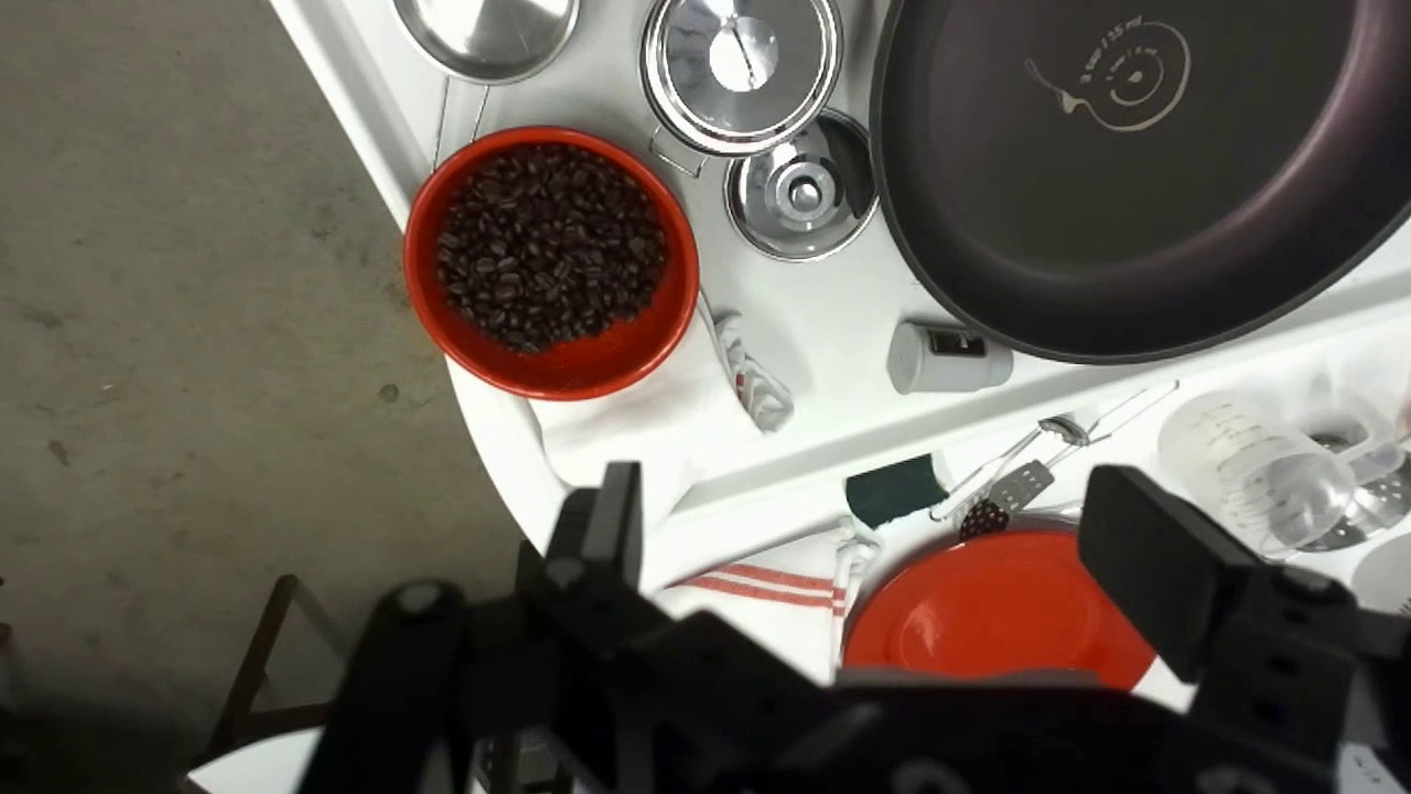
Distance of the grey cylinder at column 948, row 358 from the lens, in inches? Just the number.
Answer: 19.6
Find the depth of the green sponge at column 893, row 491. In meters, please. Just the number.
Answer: 0.572
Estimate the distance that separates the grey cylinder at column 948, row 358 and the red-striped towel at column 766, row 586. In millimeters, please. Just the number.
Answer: 228
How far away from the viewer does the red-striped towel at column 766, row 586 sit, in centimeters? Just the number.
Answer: 61.4
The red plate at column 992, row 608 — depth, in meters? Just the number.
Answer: 0.642
